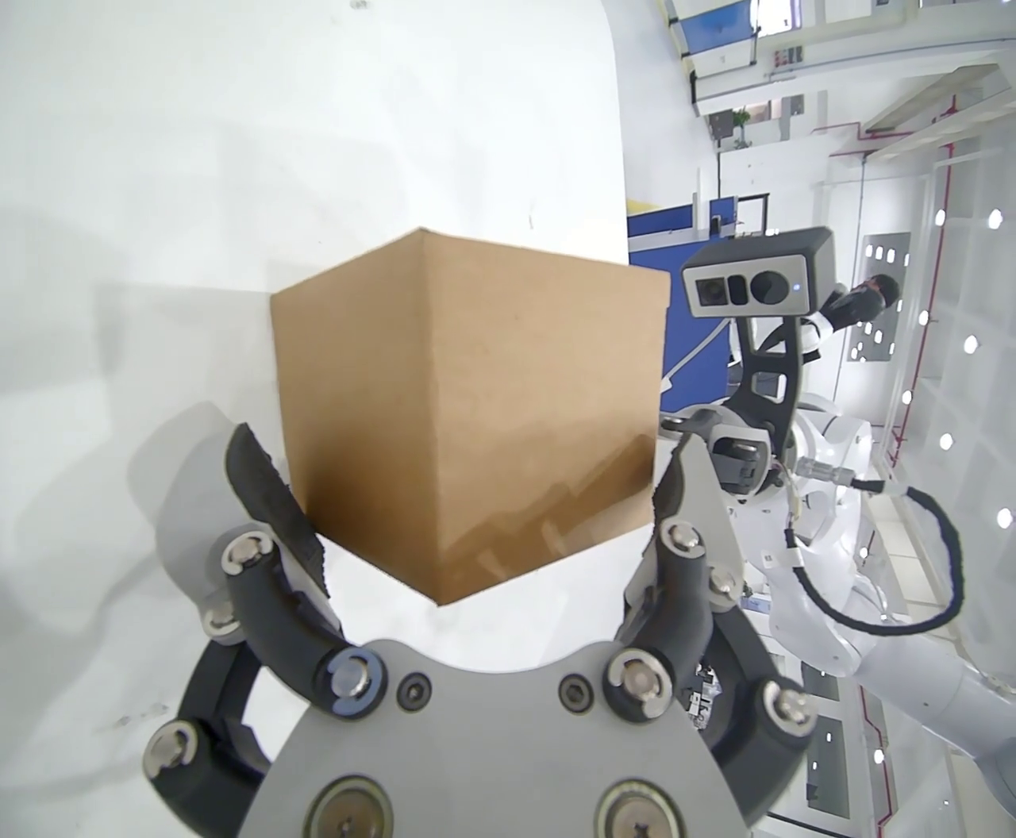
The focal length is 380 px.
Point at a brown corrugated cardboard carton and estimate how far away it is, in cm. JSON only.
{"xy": [471, 397], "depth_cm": 8.7}
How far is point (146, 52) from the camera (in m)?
0.087
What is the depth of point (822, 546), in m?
0.278
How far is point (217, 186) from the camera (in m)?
0.107
